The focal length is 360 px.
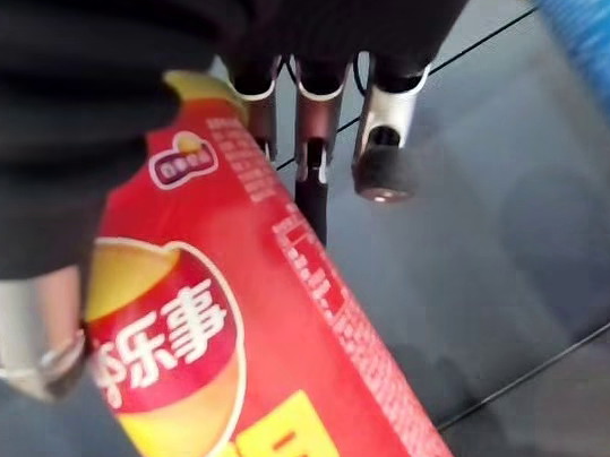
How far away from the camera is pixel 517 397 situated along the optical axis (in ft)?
0.80

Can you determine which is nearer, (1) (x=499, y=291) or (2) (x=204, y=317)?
(2) (x=204, y=317)

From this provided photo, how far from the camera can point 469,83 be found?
0.29 m

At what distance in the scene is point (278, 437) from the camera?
7.2cm

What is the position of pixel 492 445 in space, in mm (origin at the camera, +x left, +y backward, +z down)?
(-115, -225, 133)

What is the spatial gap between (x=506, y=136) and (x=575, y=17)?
154mm

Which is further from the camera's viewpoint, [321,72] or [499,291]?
[499,291]

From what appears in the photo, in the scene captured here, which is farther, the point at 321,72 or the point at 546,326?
the point at 546,326

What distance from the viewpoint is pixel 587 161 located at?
0.896 feet

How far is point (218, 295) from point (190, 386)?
19 mm

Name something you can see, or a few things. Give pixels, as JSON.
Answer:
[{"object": "red can", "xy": [266, 364]}]

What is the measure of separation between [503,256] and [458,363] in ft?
0.27

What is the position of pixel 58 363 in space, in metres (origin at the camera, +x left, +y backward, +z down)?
(0.047, -0.066, 0.026)

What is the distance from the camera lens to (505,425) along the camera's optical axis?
0.23 m

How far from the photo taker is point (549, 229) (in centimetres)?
26.7

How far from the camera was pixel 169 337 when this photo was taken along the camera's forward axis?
0.07 m

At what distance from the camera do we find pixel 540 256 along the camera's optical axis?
10.40 inches

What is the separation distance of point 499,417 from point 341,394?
21.5 cm
